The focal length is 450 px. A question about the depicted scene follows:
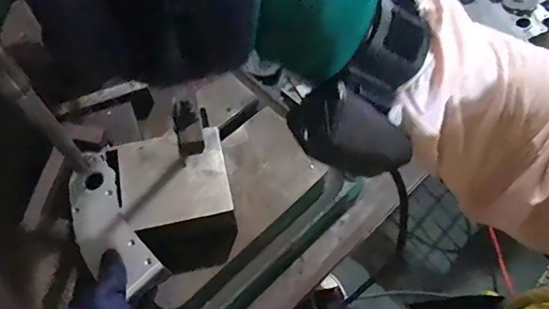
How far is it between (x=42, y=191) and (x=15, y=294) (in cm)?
19.1

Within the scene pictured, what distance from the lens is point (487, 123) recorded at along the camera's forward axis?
0.267m

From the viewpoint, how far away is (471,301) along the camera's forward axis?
48.4 centimetres

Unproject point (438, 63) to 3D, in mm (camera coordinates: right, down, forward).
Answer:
(83, -46, 233)

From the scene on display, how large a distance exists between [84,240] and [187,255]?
137 mm

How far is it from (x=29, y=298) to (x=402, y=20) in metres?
0.617

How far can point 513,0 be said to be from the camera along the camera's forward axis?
29.71 inches

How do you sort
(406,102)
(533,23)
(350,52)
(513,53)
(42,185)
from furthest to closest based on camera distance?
1. (533,23)
2. (42,185)
3. (513,53)
4. (406,102)
5. (350,52)

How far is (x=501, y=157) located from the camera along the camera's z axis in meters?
0.283

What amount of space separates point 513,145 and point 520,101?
0.096ft

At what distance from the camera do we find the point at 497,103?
260 mm

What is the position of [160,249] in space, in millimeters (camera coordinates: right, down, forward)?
(-148, 123, 581)

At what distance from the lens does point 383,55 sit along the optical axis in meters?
0.222

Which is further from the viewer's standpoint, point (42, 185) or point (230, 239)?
point (230, 239)

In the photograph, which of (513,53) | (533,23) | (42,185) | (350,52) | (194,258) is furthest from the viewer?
(533,23)

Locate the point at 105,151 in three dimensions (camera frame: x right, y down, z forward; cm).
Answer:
(-21.0, -0.4, 55.8)

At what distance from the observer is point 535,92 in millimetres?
268

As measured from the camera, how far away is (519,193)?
0.961ft

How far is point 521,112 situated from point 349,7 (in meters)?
0.127

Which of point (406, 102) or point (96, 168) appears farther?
point (96, 168)

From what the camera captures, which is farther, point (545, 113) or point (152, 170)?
point (152, 170)

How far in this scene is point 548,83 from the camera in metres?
0.273

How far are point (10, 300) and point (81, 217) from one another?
0.206 meters
